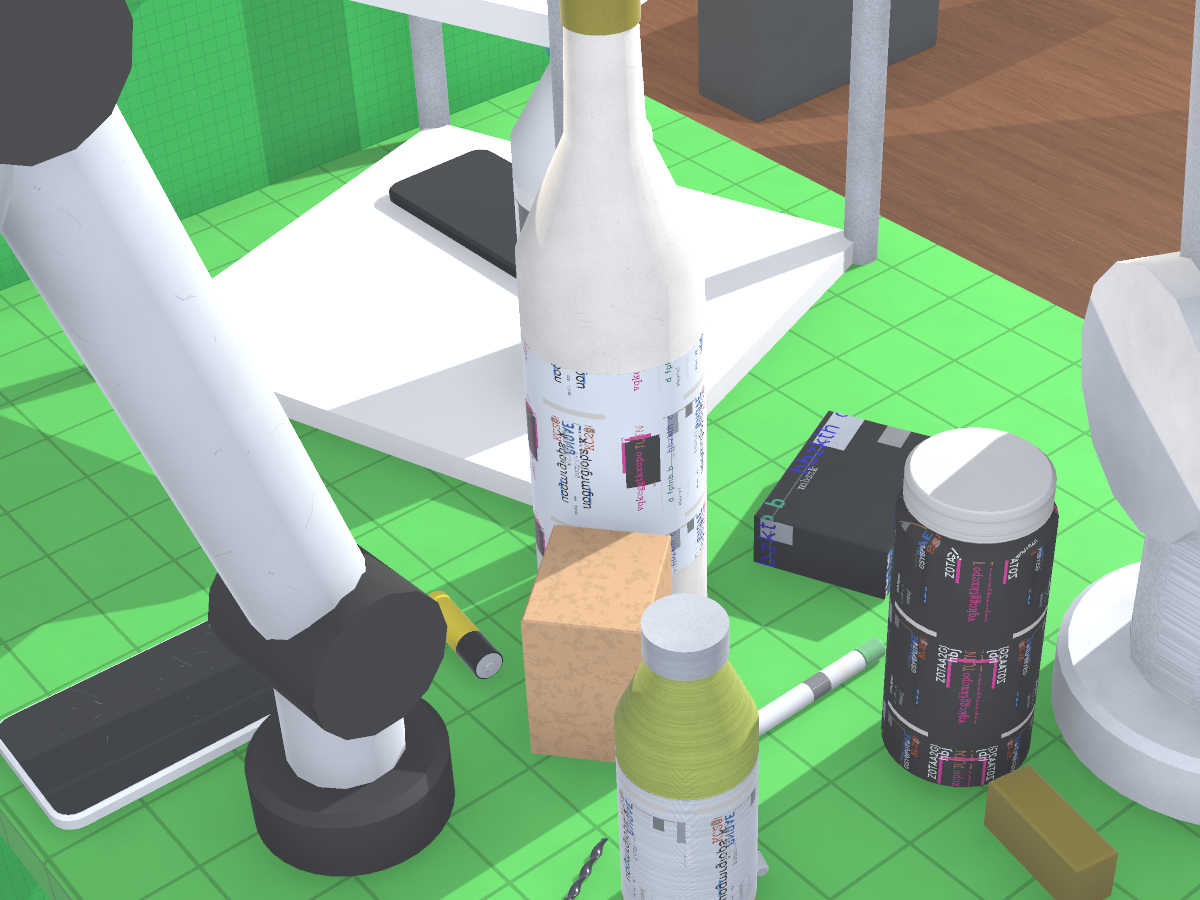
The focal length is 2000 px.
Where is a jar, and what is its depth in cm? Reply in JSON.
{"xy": [968, 605], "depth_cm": 74.5}
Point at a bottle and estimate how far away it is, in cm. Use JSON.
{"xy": [614, 312], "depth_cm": 77.4}
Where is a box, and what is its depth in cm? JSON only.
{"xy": [838, 505], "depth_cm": 91.4}
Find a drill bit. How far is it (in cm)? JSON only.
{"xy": [586, 870], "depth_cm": 77.8}
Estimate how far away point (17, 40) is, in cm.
52.4
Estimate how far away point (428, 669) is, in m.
0.754
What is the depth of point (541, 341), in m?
0.797
